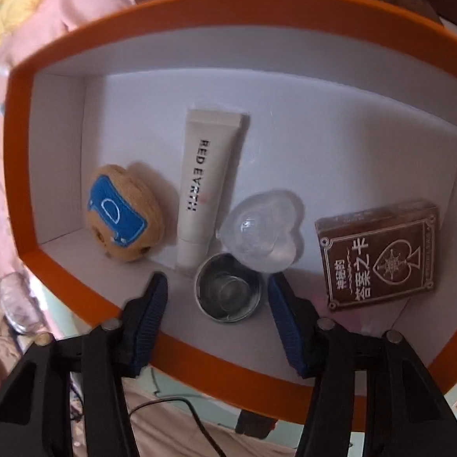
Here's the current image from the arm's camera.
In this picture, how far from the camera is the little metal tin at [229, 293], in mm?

Estimated at 112 mm.

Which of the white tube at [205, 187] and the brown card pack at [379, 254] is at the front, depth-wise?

That would be the brown card pack.

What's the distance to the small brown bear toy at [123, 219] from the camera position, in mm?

It's about 118 mm away.

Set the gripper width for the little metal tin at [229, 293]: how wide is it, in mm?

Best guess: 35 mm.

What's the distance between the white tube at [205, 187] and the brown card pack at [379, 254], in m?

They're about 0.086 m apart.

